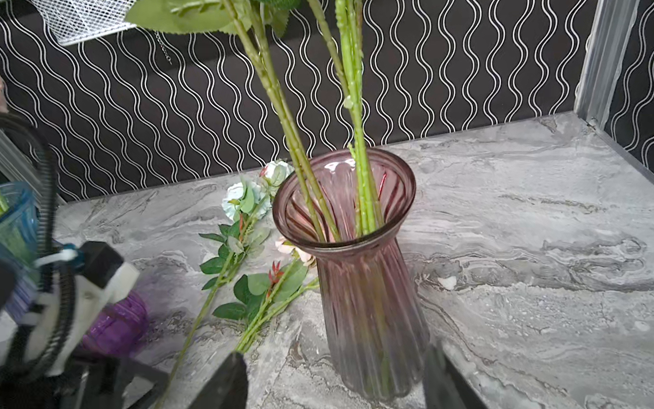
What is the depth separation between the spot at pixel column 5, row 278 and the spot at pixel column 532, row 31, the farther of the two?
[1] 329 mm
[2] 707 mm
1
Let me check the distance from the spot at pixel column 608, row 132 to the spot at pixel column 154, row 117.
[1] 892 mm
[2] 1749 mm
1
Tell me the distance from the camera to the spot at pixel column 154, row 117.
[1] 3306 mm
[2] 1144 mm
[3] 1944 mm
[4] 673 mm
4
